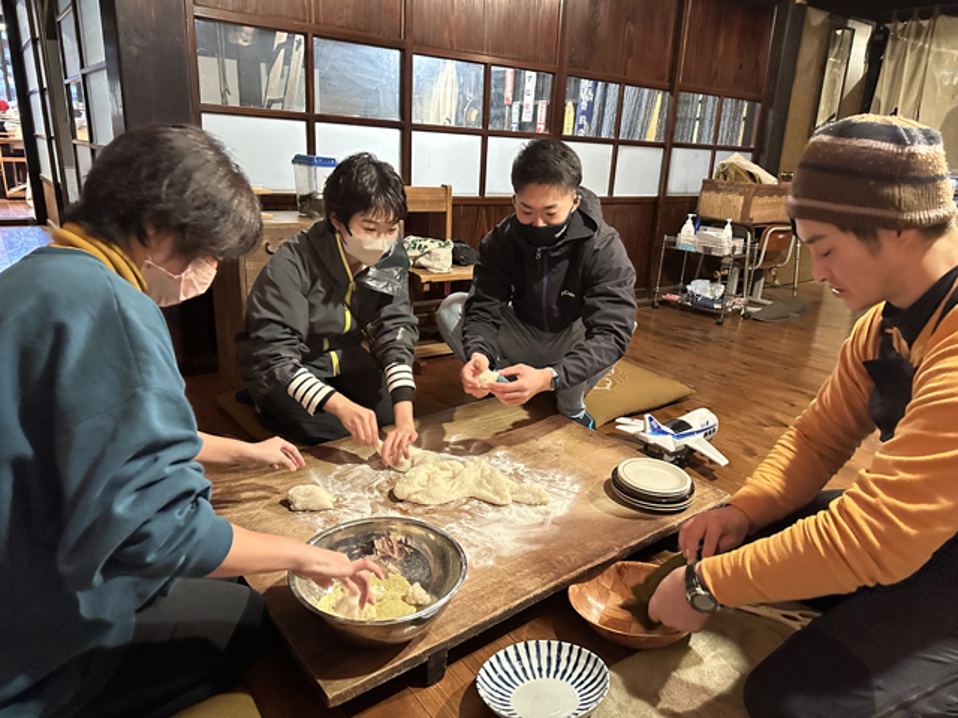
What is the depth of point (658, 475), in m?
1.68
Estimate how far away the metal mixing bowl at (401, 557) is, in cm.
135.5
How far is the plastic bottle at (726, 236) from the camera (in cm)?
475.0
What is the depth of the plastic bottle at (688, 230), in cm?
499.6
